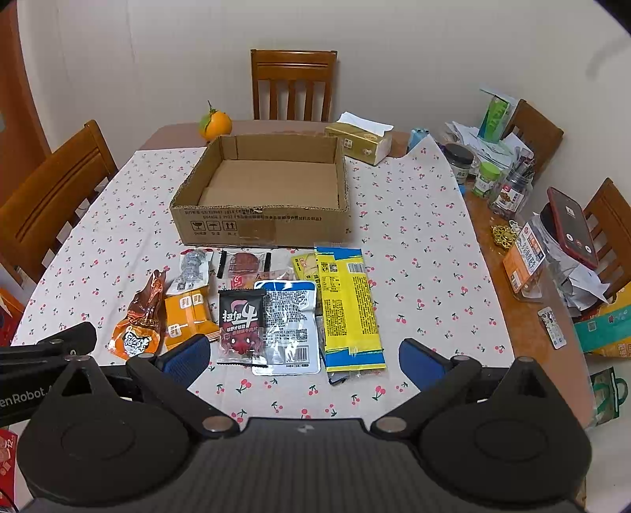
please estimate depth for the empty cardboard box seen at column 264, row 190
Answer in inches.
20.1 inches

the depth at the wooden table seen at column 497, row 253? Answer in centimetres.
45.8 centimetres

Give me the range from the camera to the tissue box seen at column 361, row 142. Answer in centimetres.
57.9 centimetres

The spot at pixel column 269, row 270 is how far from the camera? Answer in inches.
16.1 inches

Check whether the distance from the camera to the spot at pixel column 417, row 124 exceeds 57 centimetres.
yes

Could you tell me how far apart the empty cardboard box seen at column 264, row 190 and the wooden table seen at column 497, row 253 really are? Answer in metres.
0.444 metres

